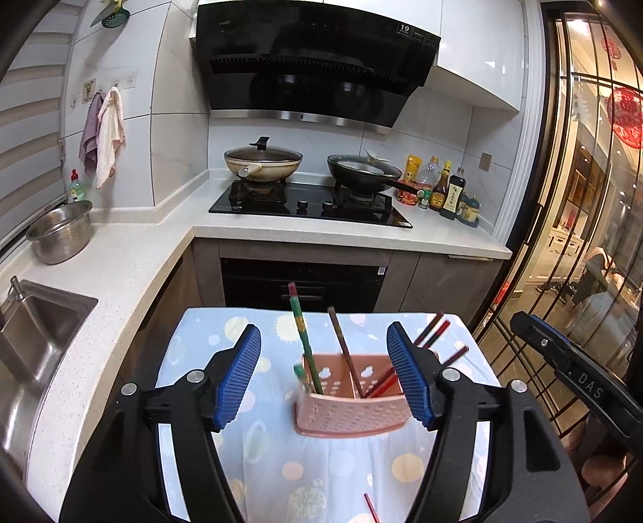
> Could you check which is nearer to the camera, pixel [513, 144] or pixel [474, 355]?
pixel [474, 355]
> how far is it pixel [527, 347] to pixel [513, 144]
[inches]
approx. 38.9 inches
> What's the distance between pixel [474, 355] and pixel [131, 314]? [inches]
approx. 29.4 inches
